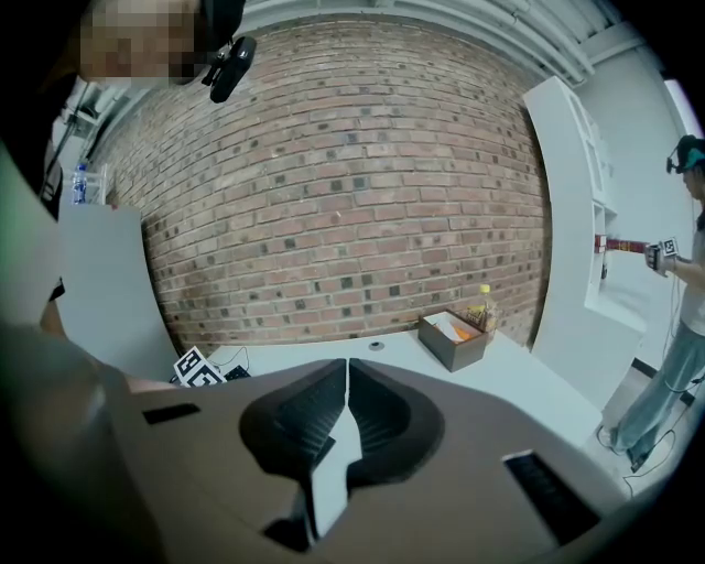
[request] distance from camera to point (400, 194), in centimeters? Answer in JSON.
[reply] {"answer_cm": 54.9}
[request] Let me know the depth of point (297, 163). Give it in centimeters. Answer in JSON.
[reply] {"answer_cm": 50.7}
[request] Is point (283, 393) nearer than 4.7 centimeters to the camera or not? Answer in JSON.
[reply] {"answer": false}
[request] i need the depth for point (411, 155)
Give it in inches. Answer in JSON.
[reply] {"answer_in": 20.4}
